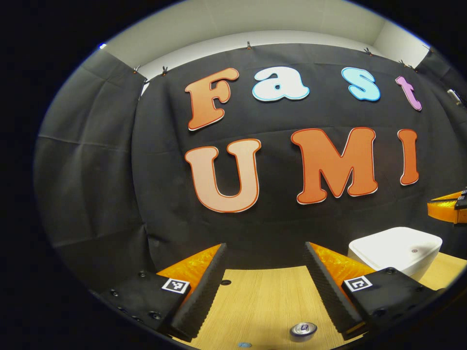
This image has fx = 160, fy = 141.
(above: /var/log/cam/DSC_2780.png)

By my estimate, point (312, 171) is 49.8 centimetres from the camera.
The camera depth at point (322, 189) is 49.1 centimetres.
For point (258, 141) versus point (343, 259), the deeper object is point (258, 141).
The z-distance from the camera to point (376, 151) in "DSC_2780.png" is 39.8 centimetres.
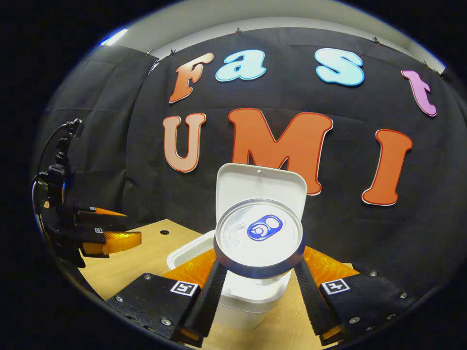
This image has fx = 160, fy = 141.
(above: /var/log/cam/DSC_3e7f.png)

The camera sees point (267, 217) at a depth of 10.4 centimetres.
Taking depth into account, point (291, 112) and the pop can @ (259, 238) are 43.7 centimetres apart.
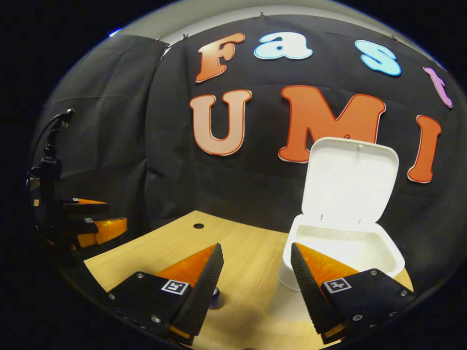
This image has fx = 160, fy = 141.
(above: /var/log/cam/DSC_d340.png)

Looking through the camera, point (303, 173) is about 51.7 centimetres away.
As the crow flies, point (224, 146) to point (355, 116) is 52.9 centimetres.
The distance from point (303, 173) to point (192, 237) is 53.5 centimetres.
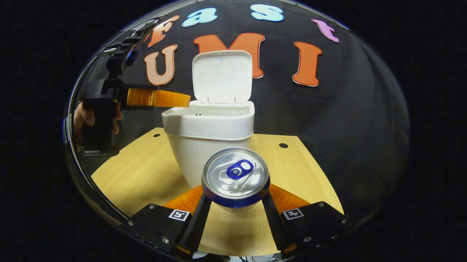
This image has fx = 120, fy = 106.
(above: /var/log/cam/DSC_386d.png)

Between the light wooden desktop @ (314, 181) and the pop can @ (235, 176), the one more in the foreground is the pop can.
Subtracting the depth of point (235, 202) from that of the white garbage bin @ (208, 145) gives 13.4 centimetres.
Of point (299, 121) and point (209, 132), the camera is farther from point (299, 121).
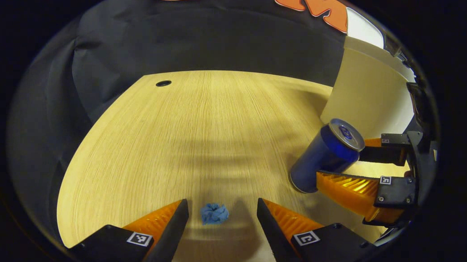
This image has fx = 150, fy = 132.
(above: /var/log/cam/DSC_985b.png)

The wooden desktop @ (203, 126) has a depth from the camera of 24.3 centimetres.
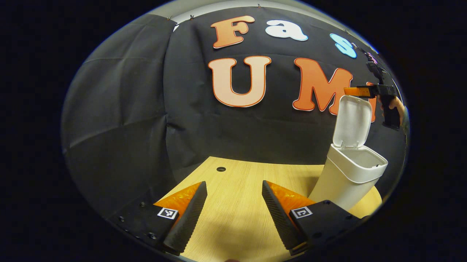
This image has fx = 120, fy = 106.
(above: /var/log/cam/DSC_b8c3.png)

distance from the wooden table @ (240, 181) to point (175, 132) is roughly 47.2 centimetres
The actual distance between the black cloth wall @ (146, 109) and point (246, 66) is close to 52.9 centimetres.
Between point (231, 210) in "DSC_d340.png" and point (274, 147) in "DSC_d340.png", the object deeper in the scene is point (231, 210) in "DSC_d340.png".
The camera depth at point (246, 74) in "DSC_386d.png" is 30.2 centimetres.
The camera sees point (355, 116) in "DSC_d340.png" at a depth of 35.9 centimetres.
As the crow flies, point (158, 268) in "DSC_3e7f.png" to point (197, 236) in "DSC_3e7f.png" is 31.0 centimetres.
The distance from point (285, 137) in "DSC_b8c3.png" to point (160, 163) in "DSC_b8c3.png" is 70.2 centimetres.
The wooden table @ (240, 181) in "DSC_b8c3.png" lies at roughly 54.4 centimetres from the camera.
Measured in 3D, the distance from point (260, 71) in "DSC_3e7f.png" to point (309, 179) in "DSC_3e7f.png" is 45.4 centimetres.
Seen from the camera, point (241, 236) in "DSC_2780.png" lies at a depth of 57.8 centimetres.
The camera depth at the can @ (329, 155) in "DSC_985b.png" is 12.4 centimetres.
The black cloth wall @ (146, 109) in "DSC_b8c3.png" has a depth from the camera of 43.9 centimetres.
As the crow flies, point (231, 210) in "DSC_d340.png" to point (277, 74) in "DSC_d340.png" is 70.8 centimetres.
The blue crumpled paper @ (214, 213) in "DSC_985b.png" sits 13.2 centimetres from the camera.
